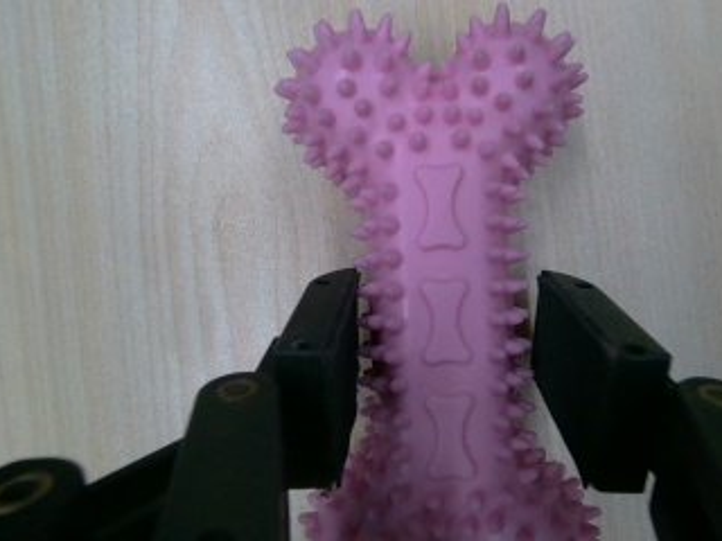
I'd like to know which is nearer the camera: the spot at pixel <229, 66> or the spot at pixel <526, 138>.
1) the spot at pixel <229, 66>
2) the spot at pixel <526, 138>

2

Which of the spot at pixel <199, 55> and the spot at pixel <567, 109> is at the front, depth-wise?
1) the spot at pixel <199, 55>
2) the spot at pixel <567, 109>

2

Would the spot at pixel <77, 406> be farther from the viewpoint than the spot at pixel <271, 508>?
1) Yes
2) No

1

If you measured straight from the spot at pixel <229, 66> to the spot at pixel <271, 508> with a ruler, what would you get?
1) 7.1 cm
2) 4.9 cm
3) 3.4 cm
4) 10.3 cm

4

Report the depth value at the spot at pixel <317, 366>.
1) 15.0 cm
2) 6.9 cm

2

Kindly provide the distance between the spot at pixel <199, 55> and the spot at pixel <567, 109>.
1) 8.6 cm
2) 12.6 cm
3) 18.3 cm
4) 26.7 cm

1

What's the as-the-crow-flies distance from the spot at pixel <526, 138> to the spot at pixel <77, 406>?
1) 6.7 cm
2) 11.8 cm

2

